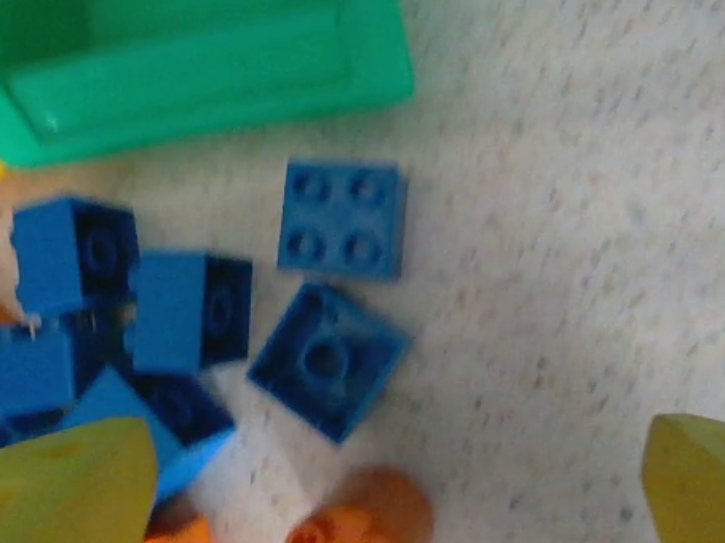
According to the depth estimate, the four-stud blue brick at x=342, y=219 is 0.17 metres from the camera.
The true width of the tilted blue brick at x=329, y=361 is 0.03 metres.
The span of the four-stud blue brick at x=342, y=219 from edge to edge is 0.03 metres.
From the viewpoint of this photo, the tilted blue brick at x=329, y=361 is 0.17 metres away.
